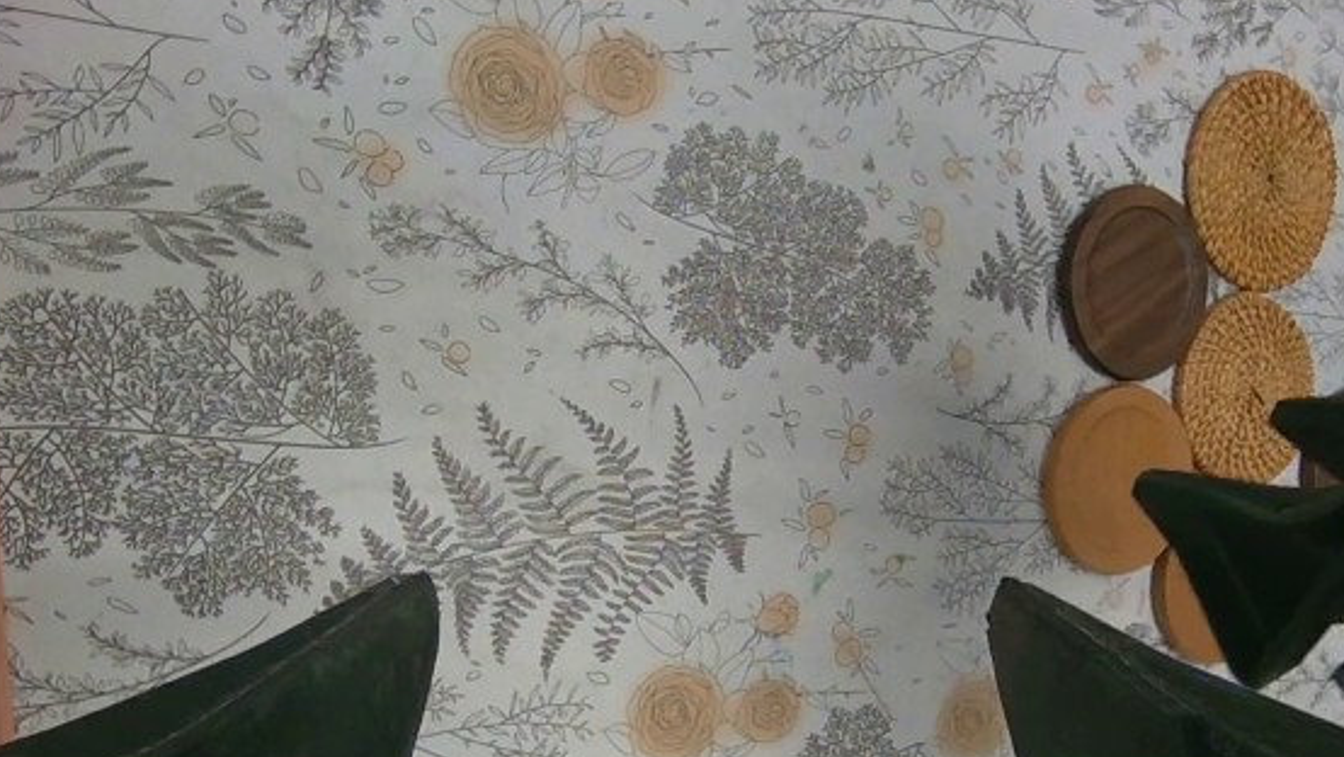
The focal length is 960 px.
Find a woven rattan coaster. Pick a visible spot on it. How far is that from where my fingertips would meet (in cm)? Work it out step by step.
Where the fingertips would meet: at (714, 602), depth ≈ 14.9 cm
Woven rattan coaster: at (1262, 144), depth ≈ 46.8 cm
Ahead = object depth - fingertip depth = 46.8 - 14.9 = 31.9 cm
Right of the fingertips ≈ 27.0 cm
Down from the fingertips ≈ -18.8 cm
Total distance = √(ahead² + right² + down²) = √(31.9² + 27.0² + (-18.8)²) = 45.8 cm
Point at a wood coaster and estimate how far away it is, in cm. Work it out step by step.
Position in the image: (1122, 430)
Edges: (1083, 567), (1142, 390)
Apparent size = √((1142 - 1083)² + (567 - 390)²) = 187 px
Actual size ≈ 8.9 cm
Distance = focal length × actual size / apparent size = 960 × 8.9 / 187 = 45.7 cm
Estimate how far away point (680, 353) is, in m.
0.36
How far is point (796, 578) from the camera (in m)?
0.39
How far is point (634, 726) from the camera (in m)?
0.36
